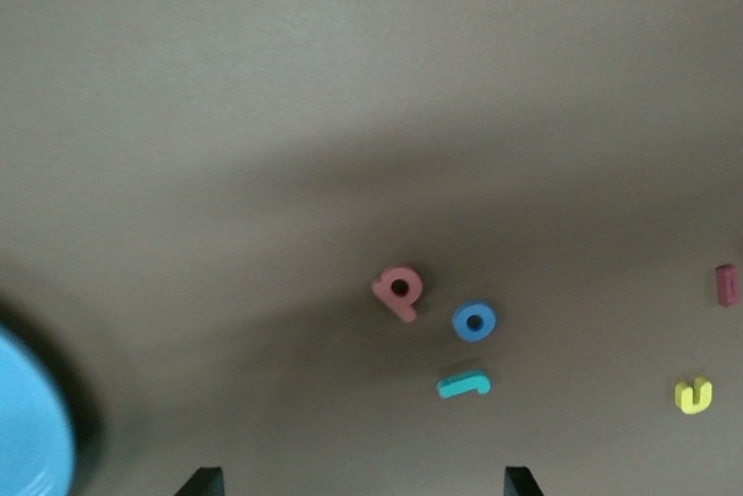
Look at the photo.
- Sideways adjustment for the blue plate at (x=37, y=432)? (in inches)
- Left by 7.9 in.
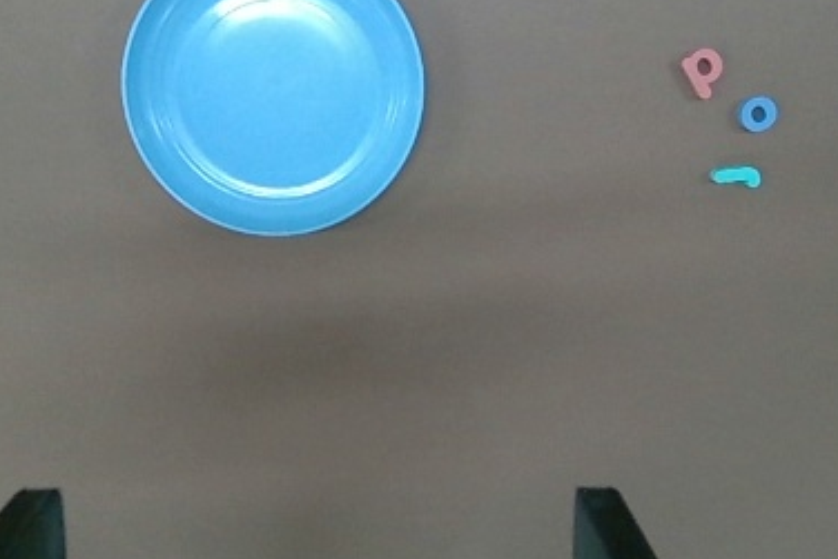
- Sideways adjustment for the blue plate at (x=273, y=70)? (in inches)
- Left by 2.4 in.
